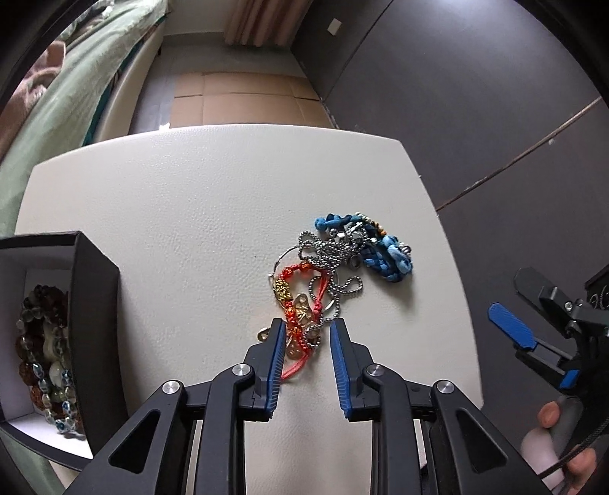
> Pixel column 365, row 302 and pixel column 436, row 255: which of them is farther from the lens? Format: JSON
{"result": "pixel column 436, row 255"}
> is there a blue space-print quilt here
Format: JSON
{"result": false}
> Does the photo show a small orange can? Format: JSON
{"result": false}
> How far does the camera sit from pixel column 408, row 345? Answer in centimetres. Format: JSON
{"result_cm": 17.9}
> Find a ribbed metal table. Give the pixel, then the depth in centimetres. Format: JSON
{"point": null, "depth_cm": null}
